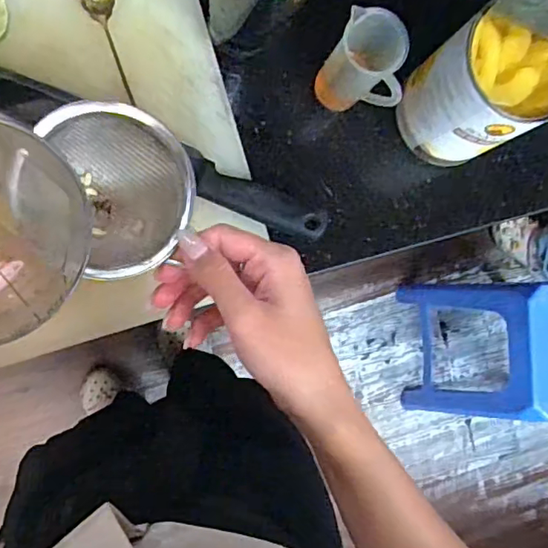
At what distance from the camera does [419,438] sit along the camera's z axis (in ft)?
4.779

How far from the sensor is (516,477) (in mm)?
1503

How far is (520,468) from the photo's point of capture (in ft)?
4.947

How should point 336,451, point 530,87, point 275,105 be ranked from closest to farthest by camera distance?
1. point 336,451
2. point 530,87
3. point 275,105

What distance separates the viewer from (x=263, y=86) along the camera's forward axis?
52.3cm

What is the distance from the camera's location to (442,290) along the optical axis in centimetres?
150.6

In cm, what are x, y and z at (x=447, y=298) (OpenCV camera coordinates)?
(44.5, 6.9, 149.7)

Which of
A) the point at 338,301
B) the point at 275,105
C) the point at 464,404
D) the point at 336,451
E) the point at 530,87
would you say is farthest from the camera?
the point at 338,301

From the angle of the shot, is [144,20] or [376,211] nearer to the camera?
[144,20]

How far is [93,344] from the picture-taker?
124.7cm

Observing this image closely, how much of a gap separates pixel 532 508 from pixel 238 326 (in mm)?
1539

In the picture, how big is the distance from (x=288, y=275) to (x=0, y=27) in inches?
12.46

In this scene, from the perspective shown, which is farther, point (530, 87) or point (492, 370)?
point (492, 370)

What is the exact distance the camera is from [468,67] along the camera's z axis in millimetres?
450

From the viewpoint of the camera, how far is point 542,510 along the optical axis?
59.87 inches

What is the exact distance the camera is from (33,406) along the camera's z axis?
1220 mm

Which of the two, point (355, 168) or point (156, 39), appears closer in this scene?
point (156, 39)

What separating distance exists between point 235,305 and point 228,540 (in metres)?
0.144

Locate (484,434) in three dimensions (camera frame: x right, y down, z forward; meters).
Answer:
(0.547, 0.424, 1.486)

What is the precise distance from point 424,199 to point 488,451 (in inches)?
45.52

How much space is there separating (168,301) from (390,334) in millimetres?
1185

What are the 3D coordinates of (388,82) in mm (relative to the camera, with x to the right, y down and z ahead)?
(91, -154, 481)

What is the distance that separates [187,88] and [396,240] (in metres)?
0.235
